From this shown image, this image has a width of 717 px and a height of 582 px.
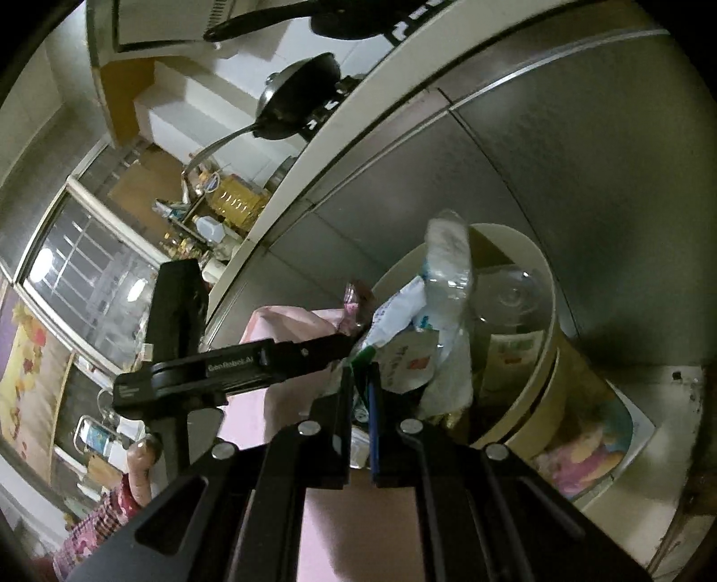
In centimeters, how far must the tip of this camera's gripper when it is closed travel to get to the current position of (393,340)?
3.2

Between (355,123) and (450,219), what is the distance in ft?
0.578

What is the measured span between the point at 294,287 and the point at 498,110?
0.808m

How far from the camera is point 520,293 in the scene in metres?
0.162

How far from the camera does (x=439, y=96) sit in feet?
0.692

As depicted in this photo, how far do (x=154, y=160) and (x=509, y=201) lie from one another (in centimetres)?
171.9

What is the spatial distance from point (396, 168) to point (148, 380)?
13.93 inches

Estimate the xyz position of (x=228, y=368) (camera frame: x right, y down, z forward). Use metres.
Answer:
(-0.074, 0.034, 0.141)

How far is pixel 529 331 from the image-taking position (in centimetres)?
15.1

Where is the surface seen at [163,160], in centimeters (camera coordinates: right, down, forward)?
(-111.0, -83.3, 109.8)

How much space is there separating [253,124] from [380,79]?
0.453m

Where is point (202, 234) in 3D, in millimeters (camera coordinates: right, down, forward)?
(-683, -320, 1033)

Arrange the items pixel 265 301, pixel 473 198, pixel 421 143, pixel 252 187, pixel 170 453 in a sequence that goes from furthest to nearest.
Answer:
1. pixel 252 187
2. pixel 265 301
3. pixel 473 198
4. pixel 421 143
5. pixel 170 453

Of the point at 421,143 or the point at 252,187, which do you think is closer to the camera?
the point at 421,143

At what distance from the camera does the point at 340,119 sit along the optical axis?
27.9 cm

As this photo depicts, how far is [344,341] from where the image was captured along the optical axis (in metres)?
0.198

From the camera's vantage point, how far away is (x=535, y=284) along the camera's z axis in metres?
0.149

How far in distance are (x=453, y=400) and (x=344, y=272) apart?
612 millimetres

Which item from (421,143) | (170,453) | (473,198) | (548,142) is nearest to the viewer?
(170,453)

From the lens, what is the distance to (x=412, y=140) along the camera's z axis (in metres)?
0.278

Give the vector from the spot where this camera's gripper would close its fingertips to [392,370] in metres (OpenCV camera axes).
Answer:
(0.016, -0.003, 0.016)

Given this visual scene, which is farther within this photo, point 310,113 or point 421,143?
point 310,113

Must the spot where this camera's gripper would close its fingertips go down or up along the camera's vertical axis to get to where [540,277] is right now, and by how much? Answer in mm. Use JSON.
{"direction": "up", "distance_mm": 56}

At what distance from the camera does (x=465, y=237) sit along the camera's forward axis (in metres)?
0.194

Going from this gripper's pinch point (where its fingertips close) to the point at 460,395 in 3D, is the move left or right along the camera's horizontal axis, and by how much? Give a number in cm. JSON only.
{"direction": "right", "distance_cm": 5.6}

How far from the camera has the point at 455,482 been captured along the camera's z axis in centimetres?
5.7

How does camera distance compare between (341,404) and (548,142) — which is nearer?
(341,404)
